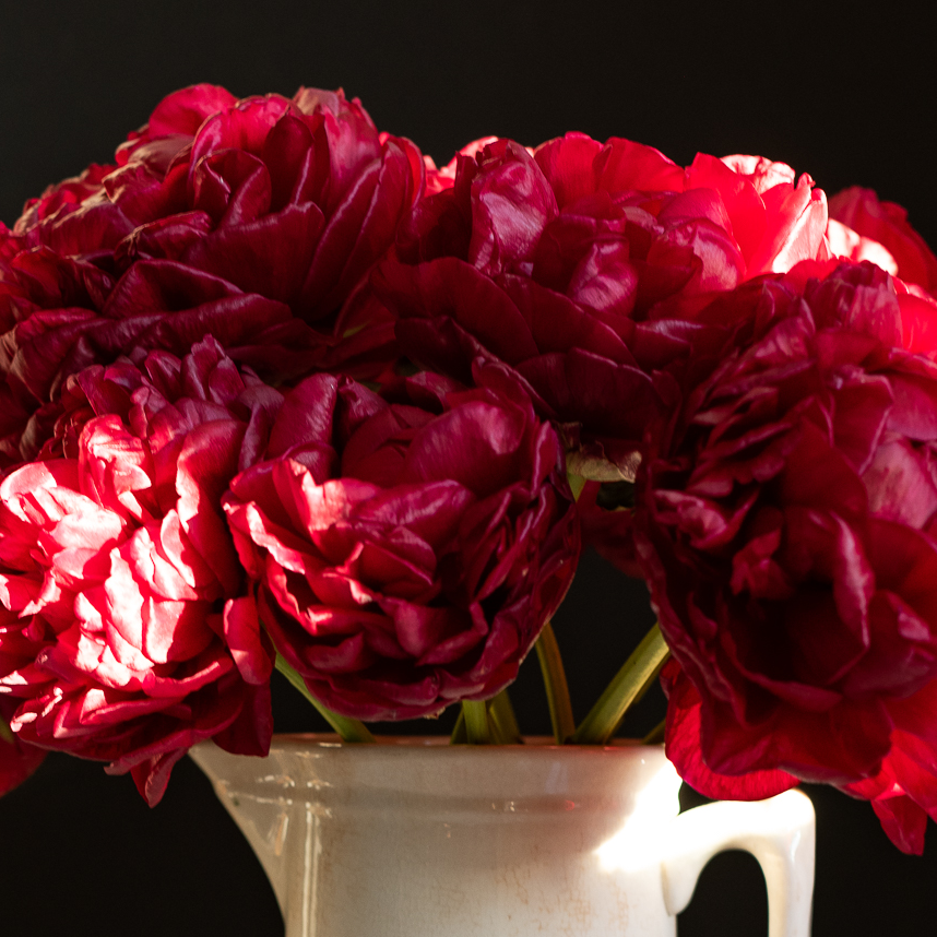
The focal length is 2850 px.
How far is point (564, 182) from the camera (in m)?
0.815
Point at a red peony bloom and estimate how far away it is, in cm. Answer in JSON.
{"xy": [185, 257], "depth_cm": 81.0}
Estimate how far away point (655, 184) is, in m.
0.811
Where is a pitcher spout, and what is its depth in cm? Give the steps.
Pixel: (253, 810)
Edge pixels: (211, 742), (286, 915)
Span in the image = √((286 - 211)² + (915 - 742)²) = 189 px
Actual span ≈ 6.0 cm
Depth = focal length × actual span / span in the image = 2850 × 6.0 / 189 = 90.5 cm
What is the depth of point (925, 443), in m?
0.748
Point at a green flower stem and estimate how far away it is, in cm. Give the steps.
Pixel: (624, 690)
Edge pixels: (582, 745), (663, 635)
Span in the image = √((663 - 582)² + (745 - 635)²) = 137 px
Actual span ≈ 4.1 cm
Depth = focal length × actual span / span in the image = 2850 × 4.1 / 137 = 85.3 cm
